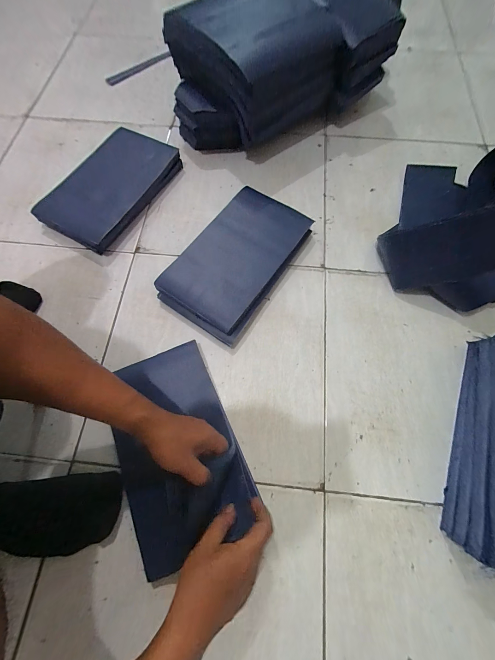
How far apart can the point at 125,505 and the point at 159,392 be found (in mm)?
169

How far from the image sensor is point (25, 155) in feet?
2.12

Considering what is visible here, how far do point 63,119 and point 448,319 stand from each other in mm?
1014

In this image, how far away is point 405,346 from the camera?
1.579 feet

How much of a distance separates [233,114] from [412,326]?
54.7 centimetres

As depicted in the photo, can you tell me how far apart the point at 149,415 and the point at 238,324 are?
0.705 ft

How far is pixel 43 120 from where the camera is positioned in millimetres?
684

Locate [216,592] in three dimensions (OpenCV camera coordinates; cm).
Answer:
(-3.3, 27.7, 27.7)

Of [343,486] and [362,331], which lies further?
[362,331]

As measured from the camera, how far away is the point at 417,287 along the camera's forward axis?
49.6cm

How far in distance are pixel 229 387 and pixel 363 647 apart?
0.38 metres

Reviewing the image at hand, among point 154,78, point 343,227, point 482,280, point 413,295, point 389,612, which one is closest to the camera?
point 389,612

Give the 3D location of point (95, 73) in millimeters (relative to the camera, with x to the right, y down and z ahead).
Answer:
(-440, -743, 762)

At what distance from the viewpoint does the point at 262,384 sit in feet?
1.52

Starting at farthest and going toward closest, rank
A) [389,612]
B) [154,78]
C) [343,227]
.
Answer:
[154,78]
[343,227]
[389,612]

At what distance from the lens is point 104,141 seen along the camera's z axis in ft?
2.08

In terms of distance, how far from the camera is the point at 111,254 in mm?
553

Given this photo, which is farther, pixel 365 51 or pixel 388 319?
pixel 365 51

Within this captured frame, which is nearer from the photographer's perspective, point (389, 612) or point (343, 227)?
point (389, 612)

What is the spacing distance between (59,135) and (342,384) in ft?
2.89

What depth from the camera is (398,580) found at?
0.36 metres

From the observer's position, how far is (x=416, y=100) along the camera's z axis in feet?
2.36

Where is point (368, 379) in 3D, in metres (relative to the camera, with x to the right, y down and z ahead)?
(0.214, 0.087, 0.463)
